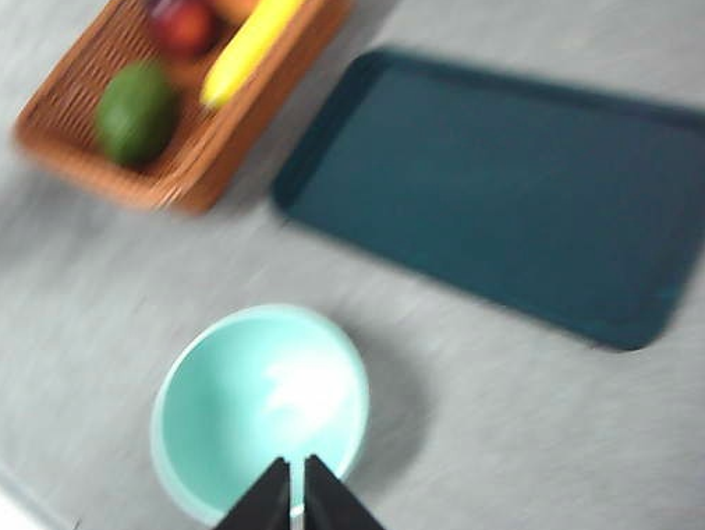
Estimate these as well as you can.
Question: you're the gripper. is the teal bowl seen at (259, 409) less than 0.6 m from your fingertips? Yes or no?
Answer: Yes

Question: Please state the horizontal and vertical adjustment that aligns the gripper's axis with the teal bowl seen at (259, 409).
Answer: 0.022 m left; 0.118 m down

